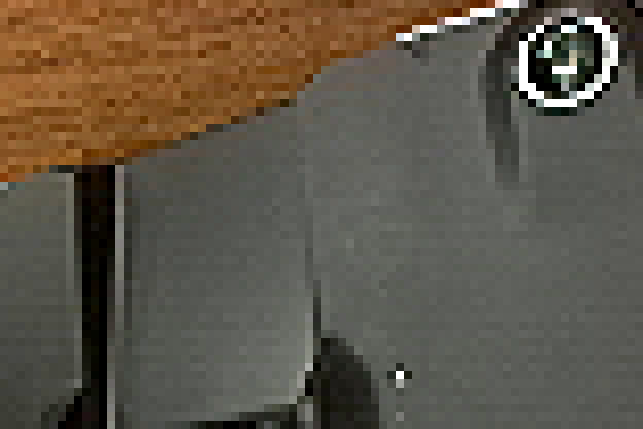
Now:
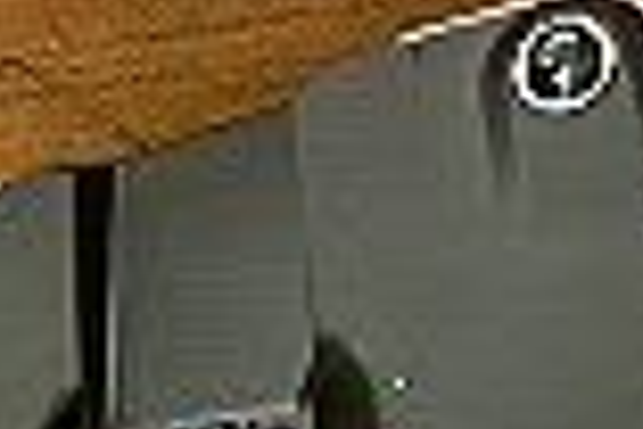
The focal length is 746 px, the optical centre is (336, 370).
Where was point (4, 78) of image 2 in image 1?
out of view
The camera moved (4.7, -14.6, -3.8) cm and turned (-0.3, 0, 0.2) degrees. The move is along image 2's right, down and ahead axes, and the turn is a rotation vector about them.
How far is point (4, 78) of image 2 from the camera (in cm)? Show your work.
Match in image 1: out of view, so can't triangulate
Depth by eye ≈ 73.4 cm
